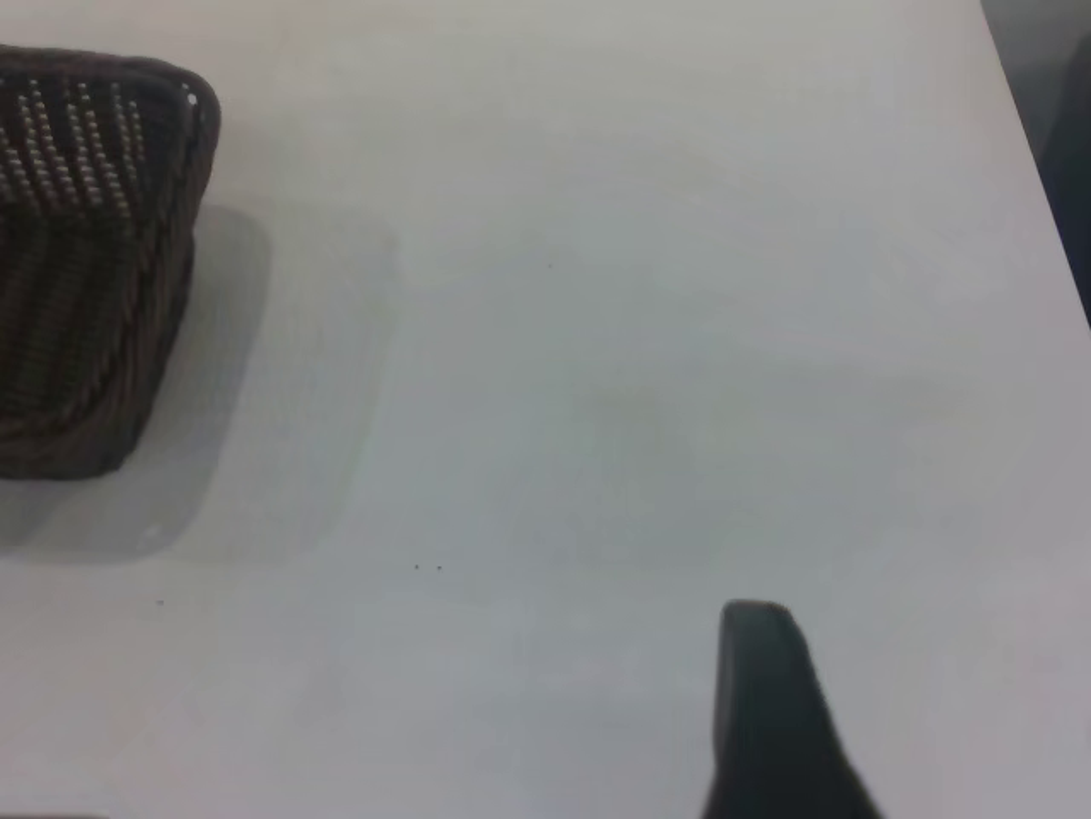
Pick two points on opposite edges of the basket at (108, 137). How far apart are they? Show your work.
True size ~ 17.8 cm
Opposite edges: (109, 57), (109, 470)
Apparent size = 470 - 57 = 413 px
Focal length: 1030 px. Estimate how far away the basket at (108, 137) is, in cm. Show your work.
Depth = focal length * true size / apparent size = 1030 * 17.8 / 413 = 44.4 cm
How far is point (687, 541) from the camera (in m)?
0.459
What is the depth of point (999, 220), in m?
0.562
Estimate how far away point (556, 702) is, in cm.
42.2
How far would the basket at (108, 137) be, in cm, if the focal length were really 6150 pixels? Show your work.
Depth = focal length * true size / apparent size = 6150 * 17.8 / 413 = 265.1 cm
